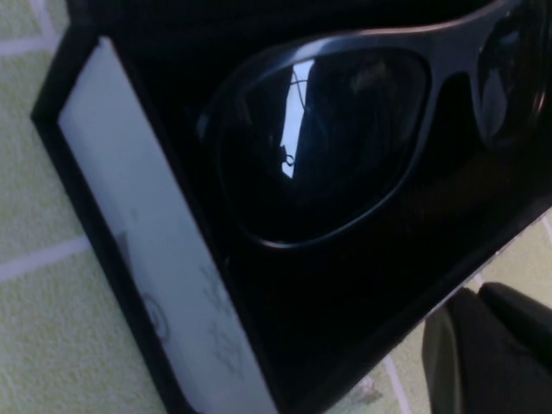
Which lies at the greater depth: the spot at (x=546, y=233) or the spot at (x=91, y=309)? spot at (x=546, y=233)
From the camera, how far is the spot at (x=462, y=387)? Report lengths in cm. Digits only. 7.4
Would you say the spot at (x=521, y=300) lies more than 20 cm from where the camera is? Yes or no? no
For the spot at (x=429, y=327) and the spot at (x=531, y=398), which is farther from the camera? spot at (x=429, y=327)
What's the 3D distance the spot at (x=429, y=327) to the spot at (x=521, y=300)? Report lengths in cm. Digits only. 2.0
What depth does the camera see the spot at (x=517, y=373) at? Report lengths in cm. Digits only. 7.7
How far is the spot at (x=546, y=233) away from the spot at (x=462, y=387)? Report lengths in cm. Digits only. 9.4
